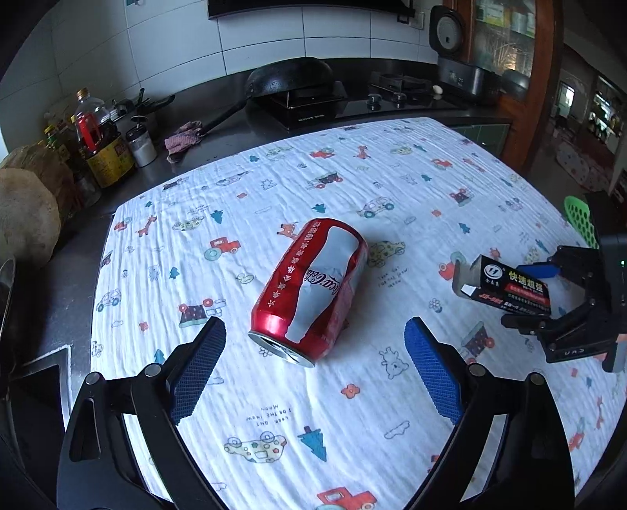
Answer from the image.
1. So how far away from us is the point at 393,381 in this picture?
0.169 m
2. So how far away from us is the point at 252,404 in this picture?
0.165 m
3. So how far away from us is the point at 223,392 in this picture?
0.171 m
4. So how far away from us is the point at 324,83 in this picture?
0.611 m
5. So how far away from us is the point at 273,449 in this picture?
0.140 m
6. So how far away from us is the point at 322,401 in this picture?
0.165 m
